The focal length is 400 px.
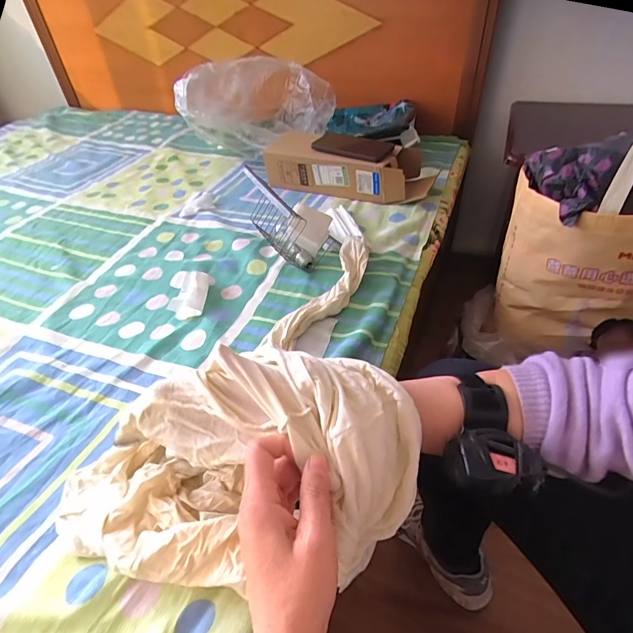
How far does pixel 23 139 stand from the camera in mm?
1296

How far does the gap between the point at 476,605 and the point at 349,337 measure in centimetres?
53.8

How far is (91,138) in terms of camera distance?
49.95 inches

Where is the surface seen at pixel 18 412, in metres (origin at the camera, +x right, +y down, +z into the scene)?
(-0.369, 0.119, 0.489)

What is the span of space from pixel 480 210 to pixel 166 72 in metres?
1.102

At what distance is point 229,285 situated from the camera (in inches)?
25.93

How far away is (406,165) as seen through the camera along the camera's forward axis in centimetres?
87.6

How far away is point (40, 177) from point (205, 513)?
1105 millimetres

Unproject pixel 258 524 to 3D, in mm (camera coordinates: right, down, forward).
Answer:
(-36, 127, 242)

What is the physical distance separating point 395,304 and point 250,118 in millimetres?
676

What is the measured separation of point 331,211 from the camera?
2.608 ft

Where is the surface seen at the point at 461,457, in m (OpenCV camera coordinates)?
(0.111, 0.107, 0.302)

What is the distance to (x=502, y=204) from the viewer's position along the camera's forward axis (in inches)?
47.34

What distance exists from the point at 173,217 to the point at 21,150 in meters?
0.801

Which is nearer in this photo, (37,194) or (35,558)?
(35,558)

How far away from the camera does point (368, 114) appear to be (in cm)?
107.0

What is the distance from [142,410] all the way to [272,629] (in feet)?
0.613

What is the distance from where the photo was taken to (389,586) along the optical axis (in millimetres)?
706

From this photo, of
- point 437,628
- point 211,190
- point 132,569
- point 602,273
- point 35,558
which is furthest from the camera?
point 211,190

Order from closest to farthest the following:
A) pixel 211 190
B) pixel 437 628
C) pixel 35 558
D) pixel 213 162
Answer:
pixel 35 558
pixel 437 628
pixel 211 190
pixel 213 162

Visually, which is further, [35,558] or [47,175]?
[47,175]

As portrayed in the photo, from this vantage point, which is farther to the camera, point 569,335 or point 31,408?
point 569,335

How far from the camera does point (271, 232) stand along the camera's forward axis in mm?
773
